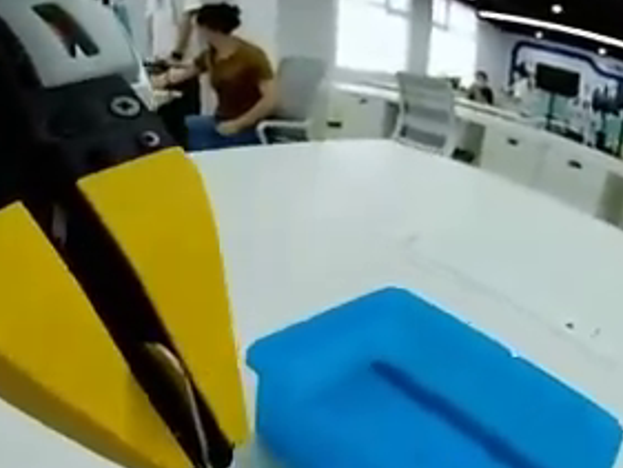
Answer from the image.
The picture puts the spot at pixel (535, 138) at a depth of 234.9 centimetres.
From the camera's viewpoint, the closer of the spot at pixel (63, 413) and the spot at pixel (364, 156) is the spot at pixel (63, 413).
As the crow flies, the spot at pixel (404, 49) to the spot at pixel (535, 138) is 371.5 centimetres.
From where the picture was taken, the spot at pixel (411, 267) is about 45.8 centimetres away.
